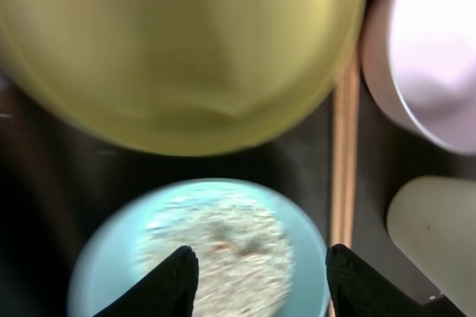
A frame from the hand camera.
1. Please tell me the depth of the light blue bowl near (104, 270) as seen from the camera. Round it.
That's 16 cm.
